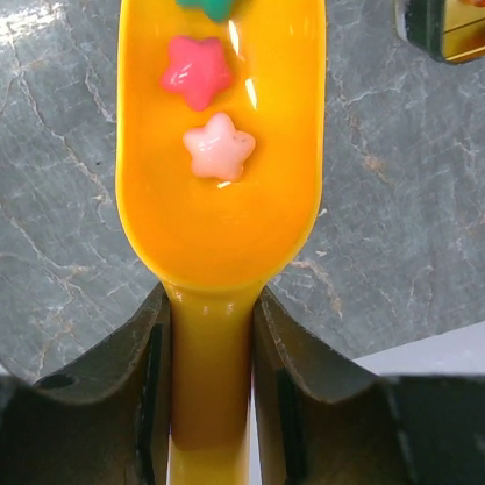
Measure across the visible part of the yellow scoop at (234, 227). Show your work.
Physical span ≈ 5.3 cm
Opposite edges: (124, 226), (311, 228)
Span in the image = √((311 − 124)² + (228 − 226)²) = 187 px
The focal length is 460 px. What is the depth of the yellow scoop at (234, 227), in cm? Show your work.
Distance from the camera = focal length × physical span ÷ span in the image = 460 × 5.3 ÷ 187 = 13.0 cm
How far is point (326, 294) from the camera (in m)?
0.458
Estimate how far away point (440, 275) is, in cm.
47.2
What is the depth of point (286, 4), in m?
0.132
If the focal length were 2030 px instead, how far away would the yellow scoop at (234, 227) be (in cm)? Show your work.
Distance from the camera = focal length × physical span ÷ span in the image = 2030 × 5.3 ÷ 187 = 57.5 cm
